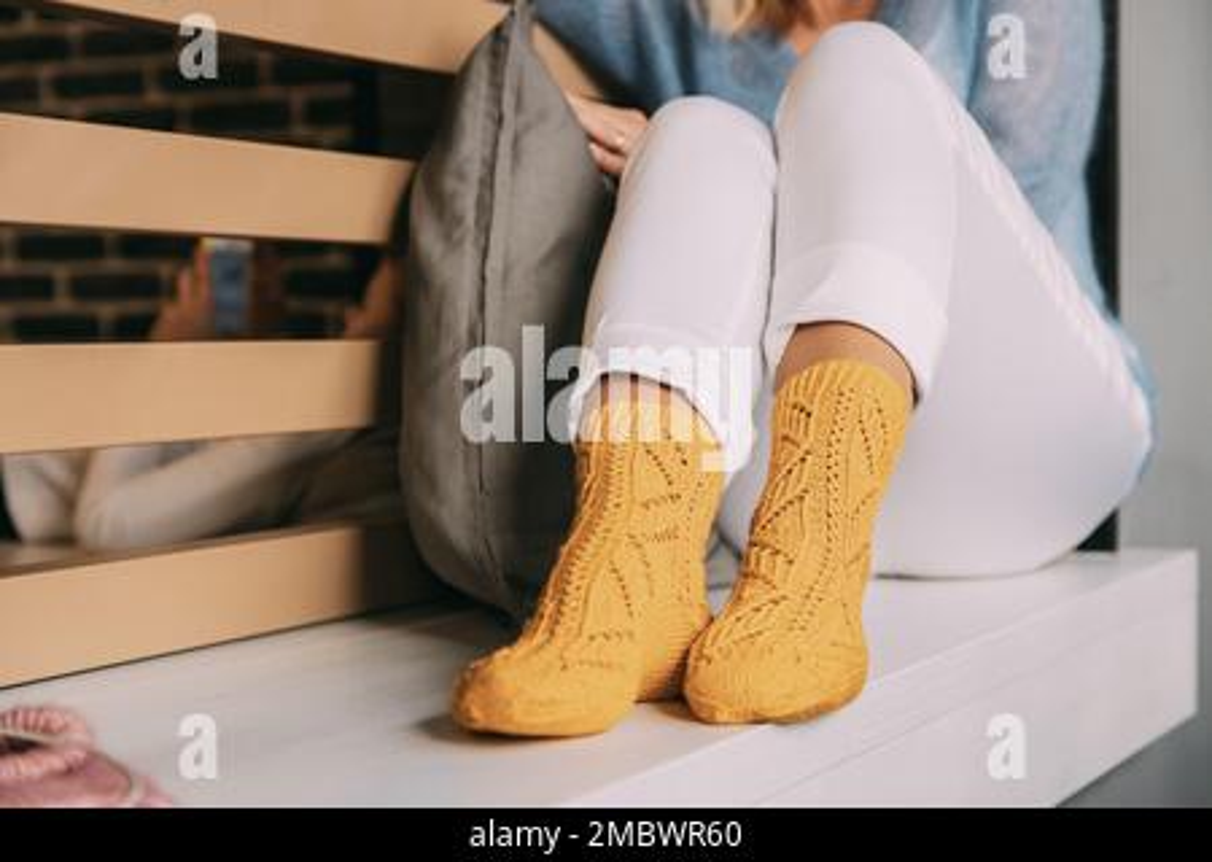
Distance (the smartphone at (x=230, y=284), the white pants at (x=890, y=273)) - 5.8 feet
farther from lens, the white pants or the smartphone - the smartphone
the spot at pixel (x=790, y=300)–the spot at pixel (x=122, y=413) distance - 1.4 feet
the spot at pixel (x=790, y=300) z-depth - 4.7 feet
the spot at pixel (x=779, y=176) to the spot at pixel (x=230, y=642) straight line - 1.5 feet
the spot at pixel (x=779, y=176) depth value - 5.0 feet
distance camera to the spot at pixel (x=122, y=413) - 4.9 feet
